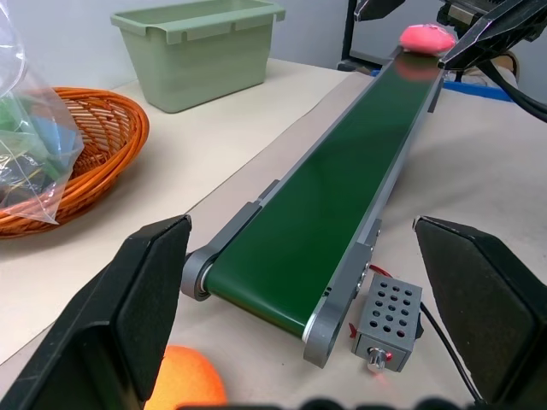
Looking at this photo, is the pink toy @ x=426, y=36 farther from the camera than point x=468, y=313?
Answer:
yes
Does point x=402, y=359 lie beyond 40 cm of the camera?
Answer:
no
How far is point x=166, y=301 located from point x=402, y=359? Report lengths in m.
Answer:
Straight line: 0.208 m.
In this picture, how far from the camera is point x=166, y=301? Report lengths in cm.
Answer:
7.9 cm or so.
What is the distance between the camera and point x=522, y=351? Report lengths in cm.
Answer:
That's 6.1 cm.
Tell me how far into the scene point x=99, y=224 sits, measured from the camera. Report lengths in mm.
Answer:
The camera is 362 mm from point x=99, y=224.
